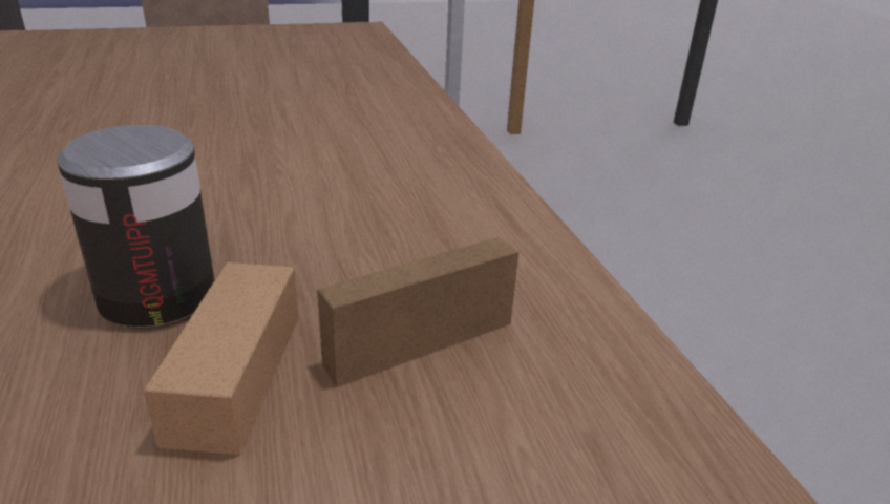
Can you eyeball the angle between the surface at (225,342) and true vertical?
90 degrees
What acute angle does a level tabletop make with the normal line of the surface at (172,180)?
0 degrees
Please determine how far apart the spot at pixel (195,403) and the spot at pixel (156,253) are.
11.5cm
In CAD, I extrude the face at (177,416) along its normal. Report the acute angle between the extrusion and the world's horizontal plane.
0 degrees
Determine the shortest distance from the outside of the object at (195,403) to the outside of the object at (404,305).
2.6cm
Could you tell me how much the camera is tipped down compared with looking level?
31 degrees
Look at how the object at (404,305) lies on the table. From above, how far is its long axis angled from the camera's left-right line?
32 degrees
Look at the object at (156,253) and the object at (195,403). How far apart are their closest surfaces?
1.9cm
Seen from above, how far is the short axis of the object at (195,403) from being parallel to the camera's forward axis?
86 degrees
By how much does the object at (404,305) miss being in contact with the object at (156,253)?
9.8cm
